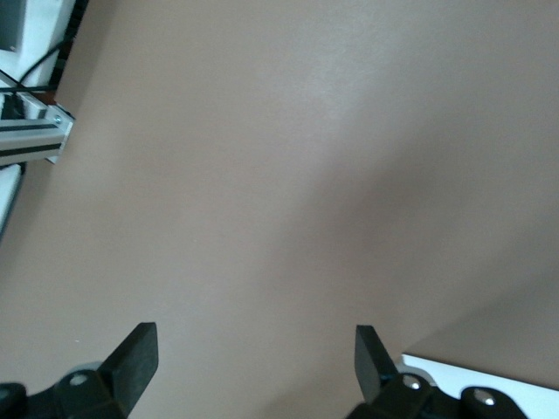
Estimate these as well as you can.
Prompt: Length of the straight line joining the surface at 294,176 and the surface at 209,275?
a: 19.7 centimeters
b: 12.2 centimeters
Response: a

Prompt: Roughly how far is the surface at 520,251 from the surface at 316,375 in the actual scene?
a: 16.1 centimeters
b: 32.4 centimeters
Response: b

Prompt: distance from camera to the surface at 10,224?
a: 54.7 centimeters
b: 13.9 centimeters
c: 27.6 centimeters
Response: a

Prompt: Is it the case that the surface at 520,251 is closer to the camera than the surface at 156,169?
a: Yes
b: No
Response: a

